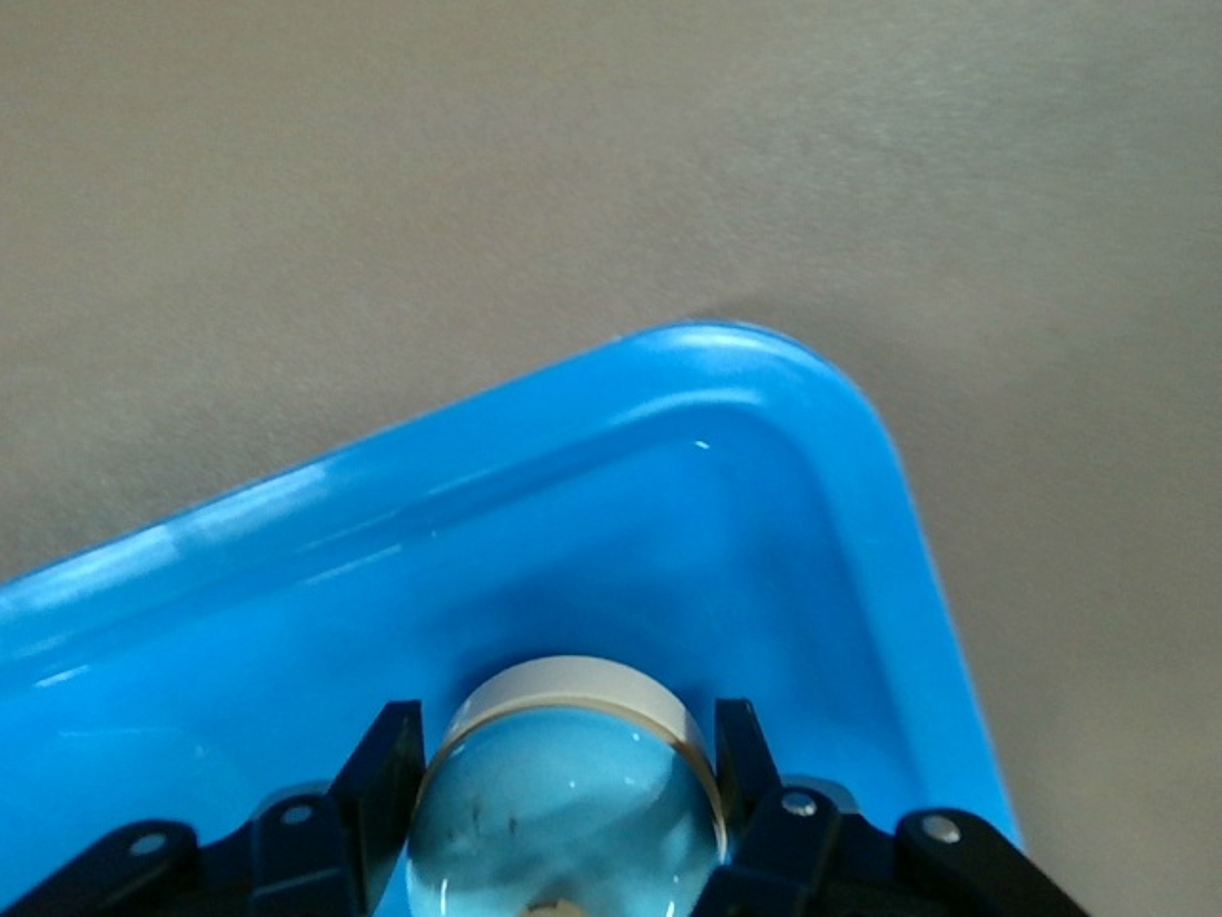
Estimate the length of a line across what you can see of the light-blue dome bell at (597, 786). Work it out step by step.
Real size ≈ 5.3 cm
Edge pixels: (421, 786), (716, 786)
Apparent size = 716 - 421 = 295 px
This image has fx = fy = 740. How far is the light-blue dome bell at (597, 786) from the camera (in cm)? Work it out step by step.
Depth = focal length * real size / apparent size = 740 * 5.3 / 295 = 13.3 cm
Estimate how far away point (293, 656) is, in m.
0.165
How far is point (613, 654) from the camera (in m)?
0.165
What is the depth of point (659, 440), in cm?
15.5
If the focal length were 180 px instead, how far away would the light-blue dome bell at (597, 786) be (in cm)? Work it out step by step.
Depth = focal length * real size / apparent size = 180 * 5.3 / 295 = 3.2 cm
